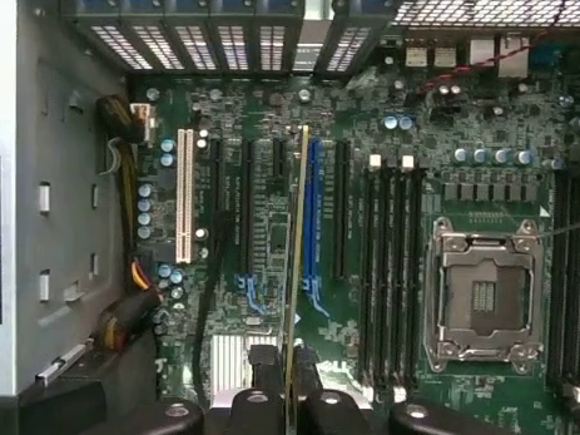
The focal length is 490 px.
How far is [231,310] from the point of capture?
332 mm

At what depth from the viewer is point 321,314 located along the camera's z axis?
335 mm

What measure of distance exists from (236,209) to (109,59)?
0.122 meters

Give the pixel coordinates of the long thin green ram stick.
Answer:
(296, 242)

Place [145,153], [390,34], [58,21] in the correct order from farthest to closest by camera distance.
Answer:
1. [145,153]
2. [390,34]
3. [58,21]

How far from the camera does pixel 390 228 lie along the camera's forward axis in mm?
332

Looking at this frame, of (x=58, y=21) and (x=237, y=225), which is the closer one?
(x=58, y=21)

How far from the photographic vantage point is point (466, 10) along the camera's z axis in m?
0.268

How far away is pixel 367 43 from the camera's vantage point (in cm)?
25.8

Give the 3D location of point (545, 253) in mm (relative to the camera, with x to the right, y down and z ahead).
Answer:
(169, 24, 339)

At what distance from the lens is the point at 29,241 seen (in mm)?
194

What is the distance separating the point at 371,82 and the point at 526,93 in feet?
0.336

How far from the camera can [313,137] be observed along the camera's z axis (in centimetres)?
32.9

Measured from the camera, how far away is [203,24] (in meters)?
0.227

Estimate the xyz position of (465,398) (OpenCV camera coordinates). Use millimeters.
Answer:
(118, 122, 342)

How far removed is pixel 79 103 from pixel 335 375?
9.17 inches

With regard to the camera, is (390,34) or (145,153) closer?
(390,34)

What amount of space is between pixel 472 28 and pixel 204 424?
27.5cm
